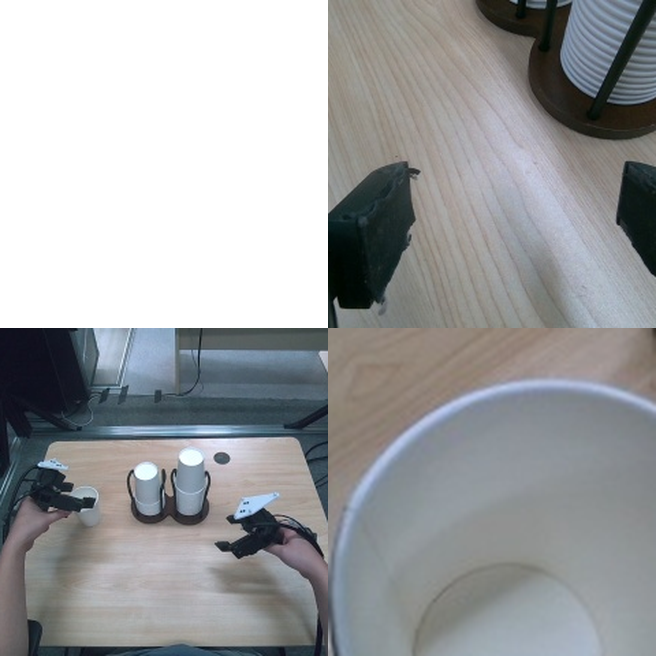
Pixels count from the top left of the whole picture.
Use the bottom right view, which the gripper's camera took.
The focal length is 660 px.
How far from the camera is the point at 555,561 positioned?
187 mm

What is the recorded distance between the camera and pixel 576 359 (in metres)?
0.228

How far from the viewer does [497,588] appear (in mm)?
194

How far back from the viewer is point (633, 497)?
13.9cm

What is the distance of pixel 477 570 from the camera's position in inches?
7.67

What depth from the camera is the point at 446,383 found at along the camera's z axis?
221mm

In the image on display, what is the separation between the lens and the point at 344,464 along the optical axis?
0.678ft

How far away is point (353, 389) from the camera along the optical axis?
0.217 metres

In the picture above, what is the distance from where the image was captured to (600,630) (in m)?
0.186
